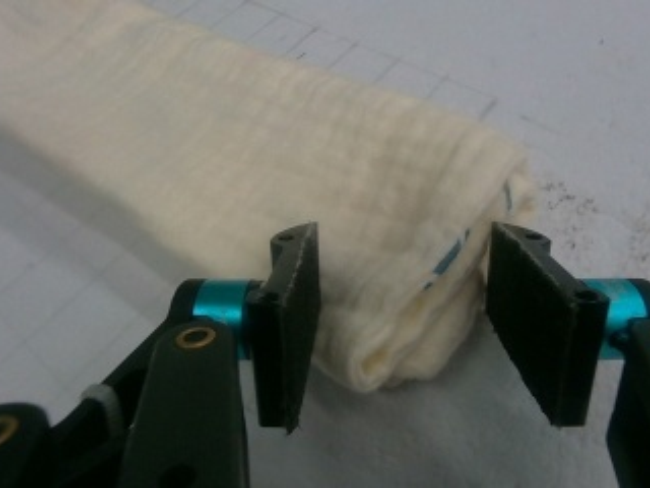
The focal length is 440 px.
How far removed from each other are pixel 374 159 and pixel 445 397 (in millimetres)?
58

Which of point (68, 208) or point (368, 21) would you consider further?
point (368, 21)

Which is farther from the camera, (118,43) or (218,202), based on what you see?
(118,43)

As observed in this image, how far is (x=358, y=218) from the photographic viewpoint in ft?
0.339

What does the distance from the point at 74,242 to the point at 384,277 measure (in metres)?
0.098

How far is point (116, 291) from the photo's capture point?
125 mm

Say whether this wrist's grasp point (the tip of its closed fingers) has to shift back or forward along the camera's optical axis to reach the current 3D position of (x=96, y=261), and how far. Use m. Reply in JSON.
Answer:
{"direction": "forward", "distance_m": 0.020}

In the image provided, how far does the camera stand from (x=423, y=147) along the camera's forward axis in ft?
0.337

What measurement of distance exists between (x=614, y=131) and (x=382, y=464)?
0.117 metres

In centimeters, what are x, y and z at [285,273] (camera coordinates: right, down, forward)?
(-0.6, 0.5, 7.4)

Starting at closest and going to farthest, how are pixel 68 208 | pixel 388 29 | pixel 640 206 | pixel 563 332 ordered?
pixel 563 332 < pixel 640 206 < pixel 68 208 < pixel 388 29

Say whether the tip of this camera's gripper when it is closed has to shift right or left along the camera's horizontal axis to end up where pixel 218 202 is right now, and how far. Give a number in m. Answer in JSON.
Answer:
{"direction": "left", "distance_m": 0.045}

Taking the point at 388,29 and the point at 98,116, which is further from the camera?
the point at 388,29

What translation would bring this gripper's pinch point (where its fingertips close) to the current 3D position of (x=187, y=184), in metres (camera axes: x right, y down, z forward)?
(-0.054, -0.023, 0.010)

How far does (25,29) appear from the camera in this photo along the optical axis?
0.183 metres

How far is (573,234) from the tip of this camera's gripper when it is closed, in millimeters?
50

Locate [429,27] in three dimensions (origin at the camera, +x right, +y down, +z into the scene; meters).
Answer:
(0.040, -0.083, 0.166)

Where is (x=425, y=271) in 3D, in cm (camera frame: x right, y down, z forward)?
(2.1, 0.6, 8.9)

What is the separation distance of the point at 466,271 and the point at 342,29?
0.124 meters

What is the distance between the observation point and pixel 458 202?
0.093 m

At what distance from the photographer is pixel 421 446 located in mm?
93

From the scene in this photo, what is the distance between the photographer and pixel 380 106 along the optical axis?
112 mm

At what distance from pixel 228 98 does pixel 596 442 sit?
0.425 feet

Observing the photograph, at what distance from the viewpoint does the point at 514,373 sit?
0.320 ft

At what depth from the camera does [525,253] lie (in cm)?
7.5

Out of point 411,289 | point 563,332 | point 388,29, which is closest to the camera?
point 563,332

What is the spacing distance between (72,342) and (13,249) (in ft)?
0.136
